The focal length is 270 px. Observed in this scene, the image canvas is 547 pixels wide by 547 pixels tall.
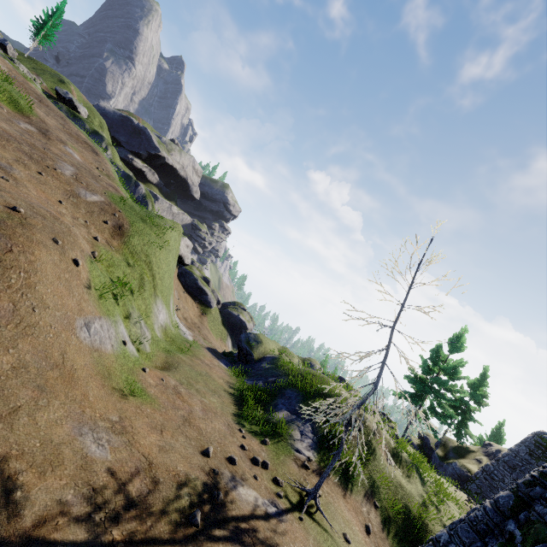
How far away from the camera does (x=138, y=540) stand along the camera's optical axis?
13.7 ft

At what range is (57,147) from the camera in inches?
723

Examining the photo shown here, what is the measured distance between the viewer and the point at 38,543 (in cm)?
340

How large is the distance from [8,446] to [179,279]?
102ft

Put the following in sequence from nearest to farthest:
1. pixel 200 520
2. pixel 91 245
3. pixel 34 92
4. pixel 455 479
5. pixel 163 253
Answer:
pixel 200 520 → pixel 91 245 → pixel 163 253 → pixel 455 479 → pixel 34 92

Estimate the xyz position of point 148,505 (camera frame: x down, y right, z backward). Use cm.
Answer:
(411, -222, -484)

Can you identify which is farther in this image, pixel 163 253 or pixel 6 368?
pixel 163 253

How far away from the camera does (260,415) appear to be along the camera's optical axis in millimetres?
12508

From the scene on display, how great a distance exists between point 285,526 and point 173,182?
7213 centimetres

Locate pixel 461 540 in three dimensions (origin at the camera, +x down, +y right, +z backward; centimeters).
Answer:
(829, 583, -849)

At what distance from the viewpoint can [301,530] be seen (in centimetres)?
668

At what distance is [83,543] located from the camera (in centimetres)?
370

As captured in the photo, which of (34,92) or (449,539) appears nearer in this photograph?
(449,539)

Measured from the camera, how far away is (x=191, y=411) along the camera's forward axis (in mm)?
9328

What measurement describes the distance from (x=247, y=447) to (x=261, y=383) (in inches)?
300

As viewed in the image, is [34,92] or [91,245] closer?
[91,245]

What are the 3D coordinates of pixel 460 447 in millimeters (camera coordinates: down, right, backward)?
(17796, 19108, -27984)

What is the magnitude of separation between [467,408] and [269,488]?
31.9 meters

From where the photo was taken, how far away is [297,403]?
13711 mm

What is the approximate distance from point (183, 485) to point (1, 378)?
13.5ft

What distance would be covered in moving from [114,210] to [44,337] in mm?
11454

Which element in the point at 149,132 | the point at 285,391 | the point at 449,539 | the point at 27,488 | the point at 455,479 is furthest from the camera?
the point at 149,132

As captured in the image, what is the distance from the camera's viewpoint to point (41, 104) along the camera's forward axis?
2580 cm
